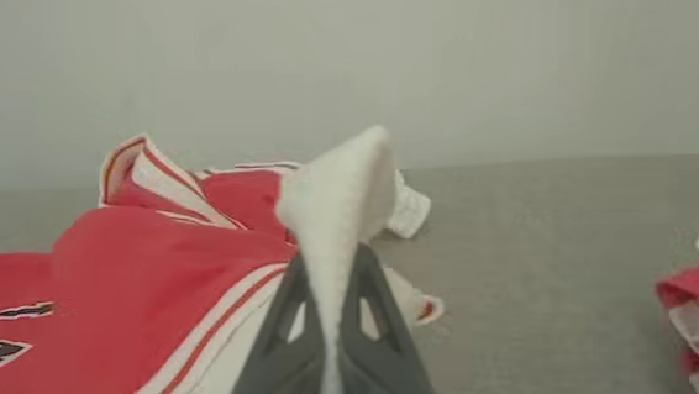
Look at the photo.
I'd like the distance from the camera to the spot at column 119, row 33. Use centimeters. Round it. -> 52cm
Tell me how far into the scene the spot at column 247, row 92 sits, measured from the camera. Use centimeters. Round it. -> 54cm
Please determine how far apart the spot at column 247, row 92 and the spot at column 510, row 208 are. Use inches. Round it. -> 11in
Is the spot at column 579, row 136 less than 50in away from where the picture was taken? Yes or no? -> Yes
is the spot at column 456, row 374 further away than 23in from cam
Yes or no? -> No
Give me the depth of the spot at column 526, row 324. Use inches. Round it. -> 10in
